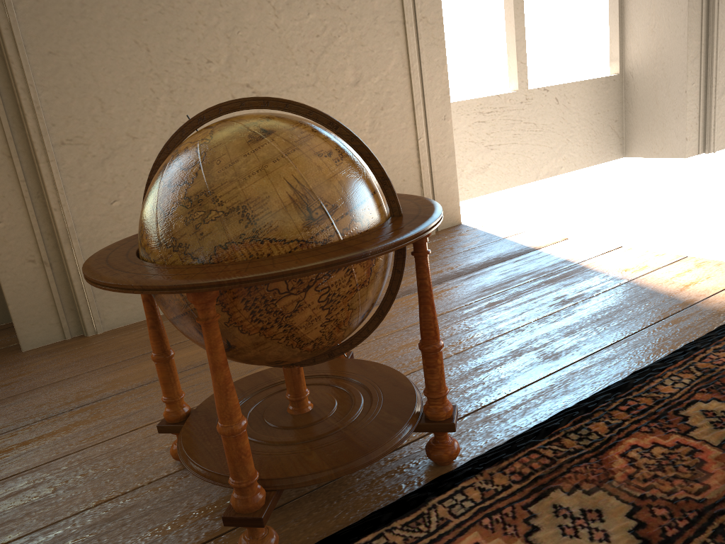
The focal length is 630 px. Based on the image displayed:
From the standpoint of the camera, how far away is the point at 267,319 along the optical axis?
6.39 ft

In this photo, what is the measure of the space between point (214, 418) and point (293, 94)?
3.22 m

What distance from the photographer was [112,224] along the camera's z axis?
175 inches

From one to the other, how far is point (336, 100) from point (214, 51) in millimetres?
1079

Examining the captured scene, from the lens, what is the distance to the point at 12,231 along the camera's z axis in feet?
13.8

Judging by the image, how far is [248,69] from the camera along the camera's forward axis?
15.7ft

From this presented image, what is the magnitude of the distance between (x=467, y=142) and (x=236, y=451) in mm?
6052

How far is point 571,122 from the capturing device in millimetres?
8208

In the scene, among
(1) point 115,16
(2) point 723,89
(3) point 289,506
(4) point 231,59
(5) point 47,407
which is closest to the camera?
(3) point 289,506

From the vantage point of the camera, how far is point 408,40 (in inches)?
215

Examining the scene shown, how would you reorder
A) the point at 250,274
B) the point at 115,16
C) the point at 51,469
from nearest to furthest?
the point at 250,274 < the point at 51,469 < the point at 115,16

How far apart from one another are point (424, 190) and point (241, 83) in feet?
6.45

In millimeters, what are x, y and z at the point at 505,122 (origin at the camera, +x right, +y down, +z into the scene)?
(1734, -1963, 7592)

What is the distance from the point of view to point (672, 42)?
790cm

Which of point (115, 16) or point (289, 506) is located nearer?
point (289, 506)

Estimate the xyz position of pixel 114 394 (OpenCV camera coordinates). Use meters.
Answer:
(-1.37, 0.61, 3.47)

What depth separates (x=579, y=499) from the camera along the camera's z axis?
2.10 meters

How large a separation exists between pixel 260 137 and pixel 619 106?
26.2 ft

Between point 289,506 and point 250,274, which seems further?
point 289,506

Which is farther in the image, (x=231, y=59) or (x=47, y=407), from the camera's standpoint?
(x=231, y=59)

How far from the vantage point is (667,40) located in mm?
7946

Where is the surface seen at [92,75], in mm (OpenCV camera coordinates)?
(-1813, -1403, 4214)

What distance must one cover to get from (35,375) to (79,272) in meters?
0.81
